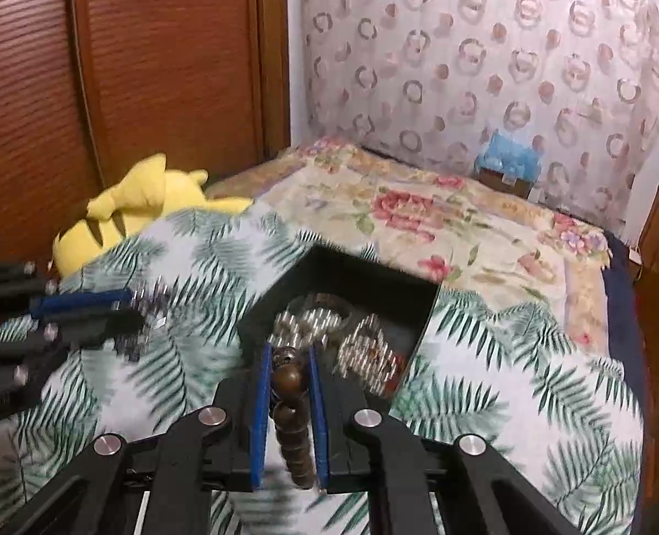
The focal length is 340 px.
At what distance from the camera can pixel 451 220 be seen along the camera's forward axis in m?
1.083

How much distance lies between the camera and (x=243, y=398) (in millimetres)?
91

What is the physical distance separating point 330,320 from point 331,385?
0.637 feet

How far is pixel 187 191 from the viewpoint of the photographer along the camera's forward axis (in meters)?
0.733

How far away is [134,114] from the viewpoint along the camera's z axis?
0.818 meters

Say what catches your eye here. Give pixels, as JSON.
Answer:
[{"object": "brown wooden bead bracelet", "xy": [289, 415]}]

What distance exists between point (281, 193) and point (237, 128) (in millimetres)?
390

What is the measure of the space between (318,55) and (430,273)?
1827 mm

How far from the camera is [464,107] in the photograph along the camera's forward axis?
1.717 metres

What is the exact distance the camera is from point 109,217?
24.76 inches

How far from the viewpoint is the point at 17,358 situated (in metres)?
0.094

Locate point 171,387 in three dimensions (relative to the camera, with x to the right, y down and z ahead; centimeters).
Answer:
(-13.5, 10.5, 25.9)

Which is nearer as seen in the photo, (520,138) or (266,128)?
(266,128)

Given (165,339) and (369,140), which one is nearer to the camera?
(165,339)

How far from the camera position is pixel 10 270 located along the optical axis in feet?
0.417

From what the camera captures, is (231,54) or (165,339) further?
(231,54)

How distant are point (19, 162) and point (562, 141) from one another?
2.367 m

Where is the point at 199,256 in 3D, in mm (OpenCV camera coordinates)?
(-163, -14, 406)
